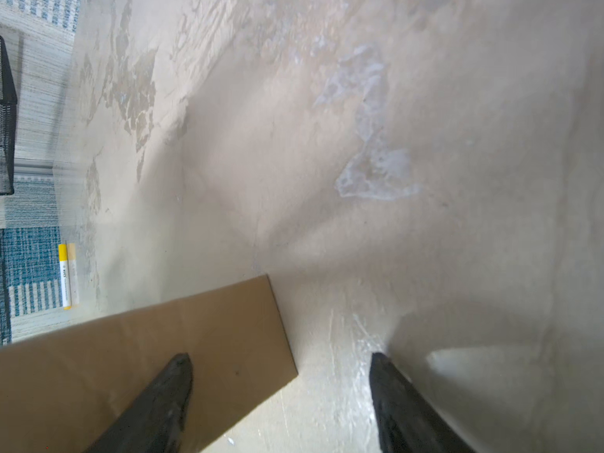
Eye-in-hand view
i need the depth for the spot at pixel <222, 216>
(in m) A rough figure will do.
0.17 metres.

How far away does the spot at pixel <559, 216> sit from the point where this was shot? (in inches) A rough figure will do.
3 inches.

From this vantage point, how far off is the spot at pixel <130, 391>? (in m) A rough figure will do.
0.08 metres.

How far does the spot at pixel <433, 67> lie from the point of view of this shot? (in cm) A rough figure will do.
9 centimetres.

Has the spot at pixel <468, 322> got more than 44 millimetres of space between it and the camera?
Yes.

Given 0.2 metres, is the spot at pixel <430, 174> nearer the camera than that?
Yes.

